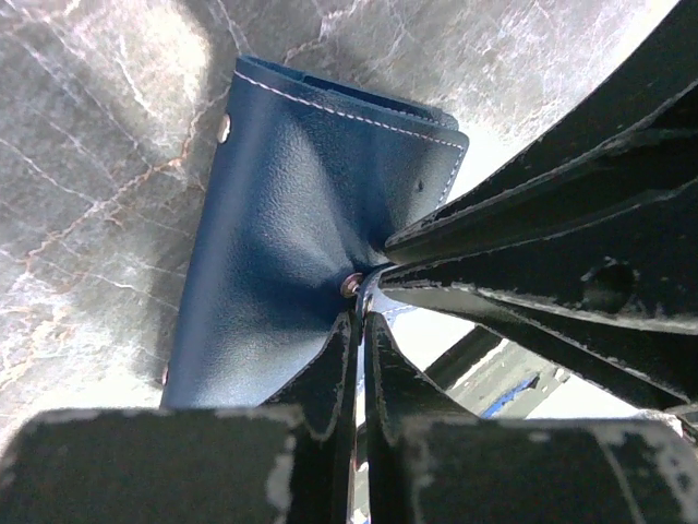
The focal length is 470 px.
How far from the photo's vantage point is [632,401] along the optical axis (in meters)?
0.110

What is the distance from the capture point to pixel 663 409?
10.5cm

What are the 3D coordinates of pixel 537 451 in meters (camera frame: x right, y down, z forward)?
(0.013, 0.013, 0.031)

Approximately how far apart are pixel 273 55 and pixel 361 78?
0.085ft

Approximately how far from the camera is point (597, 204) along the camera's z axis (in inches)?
3.24

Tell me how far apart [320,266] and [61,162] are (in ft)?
0.217

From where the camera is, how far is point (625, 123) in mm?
75

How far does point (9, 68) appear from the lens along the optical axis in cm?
8.8

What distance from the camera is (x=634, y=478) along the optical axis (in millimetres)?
30

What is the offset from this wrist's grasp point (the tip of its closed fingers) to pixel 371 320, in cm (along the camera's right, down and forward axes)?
(0.2, -0.3, -1.6)

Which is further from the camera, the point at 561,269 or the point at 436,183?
the point at 436,183

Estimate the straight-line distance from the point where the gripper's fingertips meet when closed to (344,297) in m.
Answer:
0.010

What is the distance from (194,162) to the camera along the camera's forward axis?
0.115m

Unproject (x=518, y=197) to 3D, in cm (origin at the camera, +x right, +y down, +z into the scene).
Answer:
(3.4, -1.3, 9.4)

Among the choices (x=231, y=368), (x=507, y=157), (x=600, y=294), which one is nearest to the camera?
(x=600, y=294)

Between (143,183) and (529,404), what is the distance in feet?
0.969

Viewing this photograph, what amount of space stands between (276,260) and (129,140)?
0.146 ft

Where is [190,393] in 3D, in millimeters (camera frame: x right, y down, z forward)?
(-46, 38, 138)

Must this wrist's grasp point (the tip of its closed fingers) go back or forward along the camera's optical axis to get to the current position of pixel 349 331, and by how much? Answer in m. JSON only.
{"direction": "back", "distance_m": 0.026}

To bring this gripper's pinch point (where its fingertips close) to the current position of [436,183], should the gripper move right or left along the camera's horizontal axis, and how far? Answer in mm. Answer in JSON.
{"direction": "right", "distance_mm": 22}

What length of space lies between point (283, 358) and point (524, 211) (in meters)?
0.086

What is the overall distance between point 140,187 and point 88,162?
0.012 metres

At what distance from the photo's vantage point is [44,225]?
0.106m

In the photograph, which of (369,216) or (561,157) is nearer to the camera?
(561,157)

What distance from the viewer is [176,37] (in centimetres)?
9.9

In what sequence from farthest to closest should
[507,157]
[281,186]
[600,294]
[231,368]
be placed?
[507,157]
[231,368]
[281,186]
[600,294]

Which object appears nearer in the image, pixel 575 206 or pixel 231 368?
pixel 575 206
